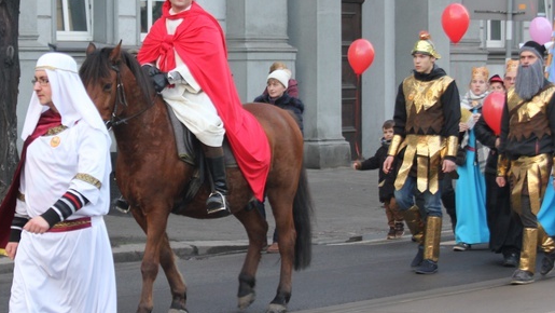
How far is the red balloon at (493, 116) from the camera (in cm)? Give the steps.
Endpoints: (501, 92), (495, 135)
Physical size: about 40.1 cm
Size in the image = sqrt((501 - 495)^2 + (135 - 92)^2) = 43 px
Focal length: about 1390 px
Depth = focal length * physical size / size in the image = 1390 * 40.1 / 43 = 1296.3 cm
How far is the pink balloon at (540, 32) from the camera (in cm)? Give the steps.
Endpoints: (540, 16), (540, 44)
Physical size: about 32.9 cm
Size in the image = 44 - 16 = 28 px
Depth = focal length * physical size / size in the image = 1390 * 32.9 / 28 = 1633.2 cm
